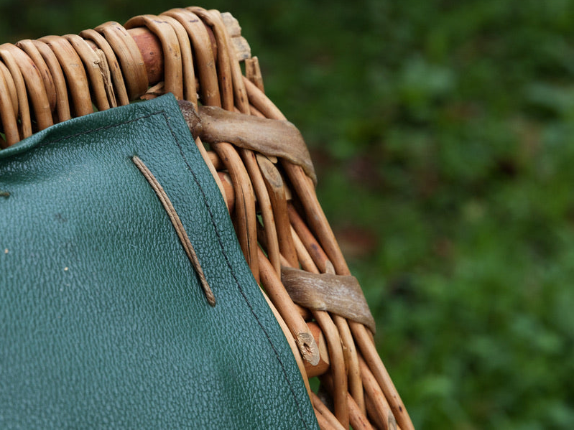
the dark thread @ 176,227 span (cm): 4.3
